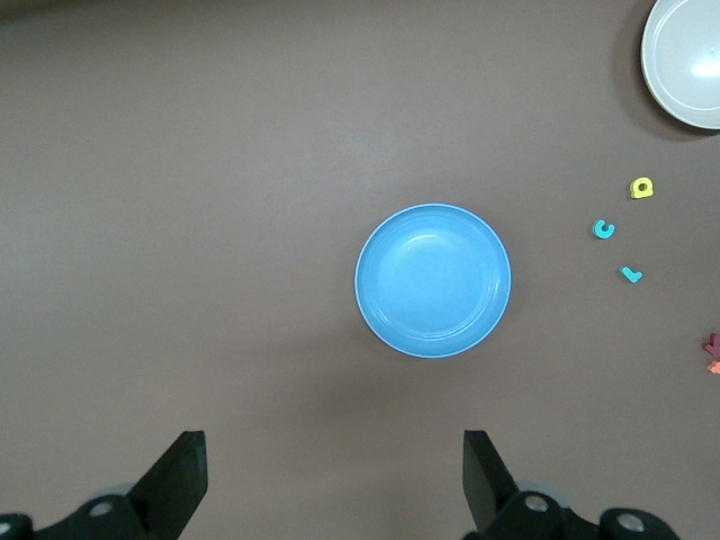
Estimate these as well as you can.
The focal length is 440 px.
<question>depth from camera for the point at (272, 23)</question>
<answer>It's roughly 54.2 cm from the lens.</answer>
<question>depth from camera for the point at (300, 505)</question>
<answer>It's roughly 61.1 cm from the lens.</answer>
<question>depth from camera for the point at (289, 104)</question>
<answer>It's roughly 55.3 cm from the lens.</answer>
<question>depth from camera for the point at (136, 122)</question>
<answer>It's roughly 55.8 cm from the lens.</answer>
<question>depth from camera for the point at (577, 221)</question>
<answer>It's roughly 56.6 cm from the lens.</answer>
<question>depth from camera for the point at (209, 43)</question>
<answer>It's roughly 54.6 cm from the lens.</answer>
